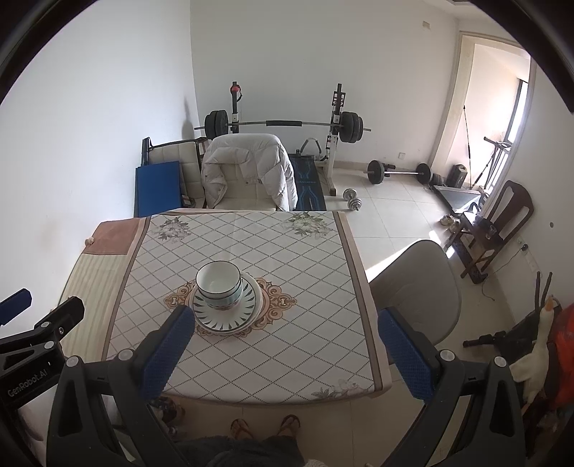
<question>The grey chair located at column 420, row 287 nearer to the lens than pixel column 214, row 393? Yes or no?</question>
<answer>no</answer>
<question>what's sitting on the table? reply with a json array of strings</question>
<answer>["white bowl", "patterned plate"]</answer>
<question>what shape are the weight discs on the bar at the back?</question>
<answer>round and flat</answer>
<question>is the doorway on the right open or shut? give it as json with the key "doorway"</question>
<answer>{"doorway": "open"}</answer>
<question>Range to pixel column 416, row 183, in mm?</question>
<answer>2500 millimeters</answer>
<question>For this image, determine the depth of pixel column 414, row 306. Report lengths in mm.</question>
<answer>659 millimeters</answer>
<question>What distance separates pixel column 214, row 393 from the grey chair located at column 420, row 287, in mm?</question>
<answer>711 millimeters</answer>
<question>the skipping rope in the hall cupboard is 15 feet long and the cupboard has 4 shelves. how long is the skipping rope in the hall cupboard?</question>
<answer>15 feet</answer>
